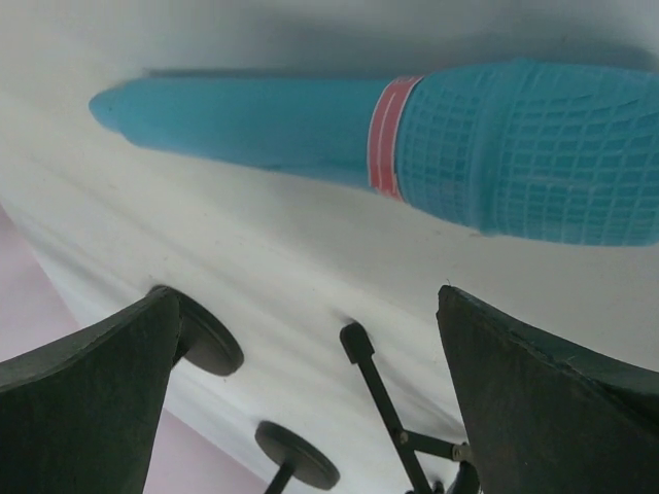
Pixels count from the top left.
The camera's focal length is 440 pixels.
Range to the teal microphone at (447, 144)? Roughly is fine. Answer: 4 inches
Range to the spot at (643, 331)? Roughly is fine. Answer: 6 inches
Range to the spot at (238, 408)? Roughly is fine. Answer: 21 inches
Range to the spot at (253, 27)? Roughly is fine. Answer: 6 inches
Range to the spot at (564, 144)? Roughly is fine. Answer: 4 inches
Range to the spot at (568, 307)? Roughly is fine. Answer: 7 inches
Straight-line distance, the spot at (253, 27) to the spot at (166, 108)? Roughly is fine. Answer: 2 inches
